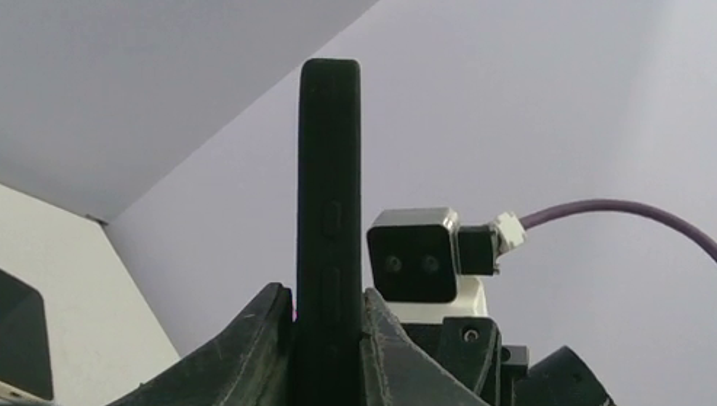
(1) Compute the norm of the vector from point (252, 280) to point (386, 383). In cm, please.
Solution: 80.7 centimetres
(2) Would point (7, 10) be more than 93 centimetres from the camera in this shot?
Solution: No
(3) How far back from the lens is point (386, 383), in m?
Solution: 0.086 metres
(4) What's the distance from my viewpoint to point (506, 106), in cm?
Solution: 87.5 centimetres
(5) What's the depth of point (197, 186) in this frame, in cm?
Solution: 94.2 centimetres
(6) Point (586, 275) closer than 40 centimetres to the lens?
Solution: No
